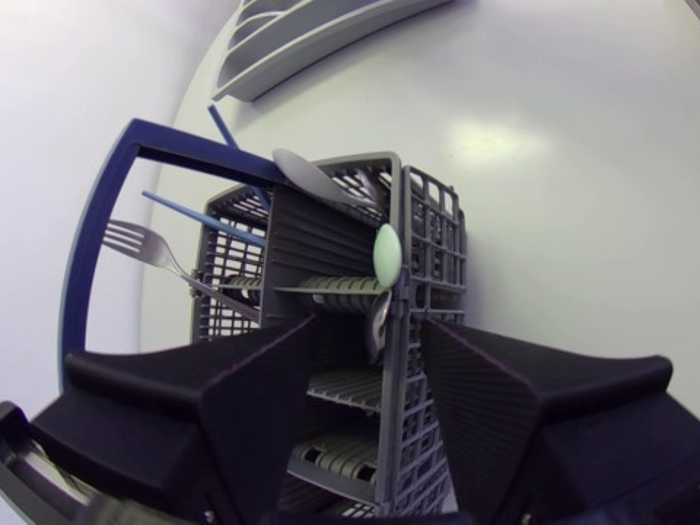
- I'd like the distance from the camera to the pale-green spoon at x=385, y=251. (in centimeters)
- 12 centimeters from the camera.
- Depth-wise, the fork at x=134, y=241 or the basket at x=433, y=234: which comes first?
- That would be the basket.
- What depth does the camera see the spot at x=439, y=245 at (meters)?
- Close to 0.16 meters.
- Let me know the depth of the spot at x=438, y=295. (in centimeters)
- Close to 16 centimeters.
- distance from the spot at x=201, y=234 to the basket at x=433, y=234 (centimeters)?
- I get 15 centimeters.
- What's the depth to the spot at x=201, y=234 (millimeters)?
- Approximately 210 millimeters.
